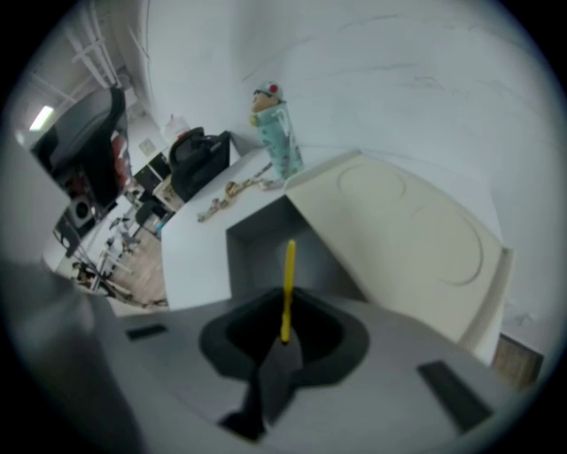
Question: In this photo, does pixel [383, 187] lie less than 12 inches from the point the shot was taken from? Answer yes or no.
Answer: Yes

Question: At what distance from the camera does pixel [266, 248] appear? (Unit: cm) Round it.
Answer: 20 centimetres

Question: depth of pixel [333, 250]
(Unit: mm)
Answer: 110 millimetres

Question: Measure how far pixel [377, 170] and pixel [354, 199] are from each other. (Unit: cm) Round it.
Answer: 6 centimetres

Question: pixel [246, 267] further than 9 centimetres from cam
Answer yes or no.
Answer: Yes

